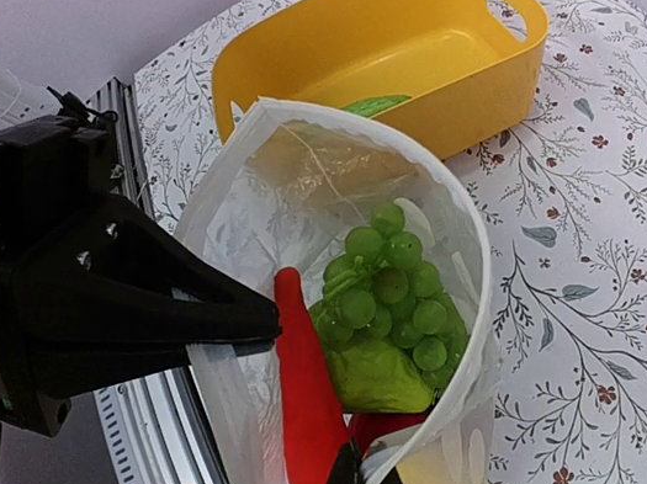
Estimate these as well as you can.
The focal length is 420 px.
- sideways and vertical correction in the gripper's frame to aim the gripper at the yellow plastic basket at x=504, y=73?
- Right by 4.6 inches, then up by 3.2 inches
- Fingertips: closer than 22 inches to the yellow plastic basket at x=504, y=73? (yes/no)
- Yes
